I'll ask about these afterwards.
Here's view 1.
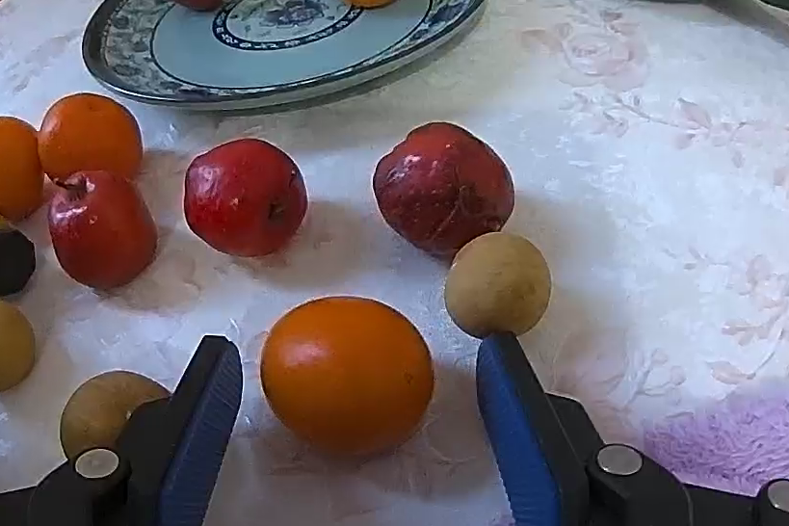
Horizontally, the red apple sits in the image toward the left.
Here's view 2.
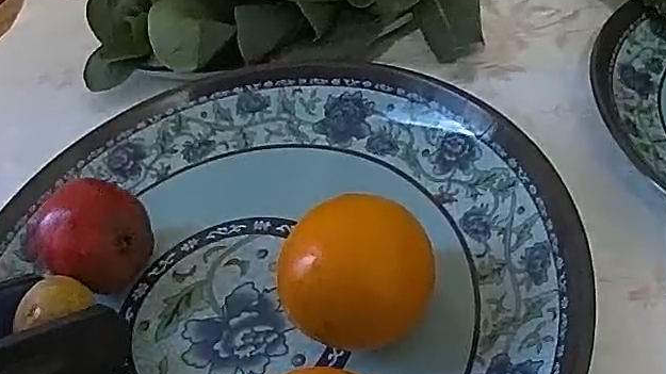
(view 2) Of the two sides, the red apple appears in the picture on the left.
